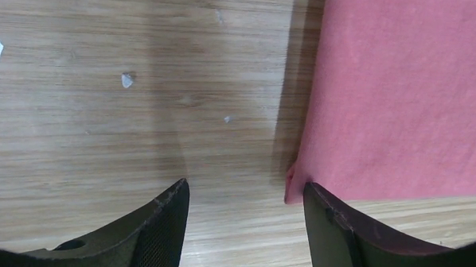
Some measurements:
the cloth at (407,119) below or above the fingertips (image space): above
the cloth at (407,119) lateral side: right
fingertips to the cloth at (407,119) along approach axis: 33 mm
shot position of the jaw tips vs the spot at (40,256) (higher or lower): higher
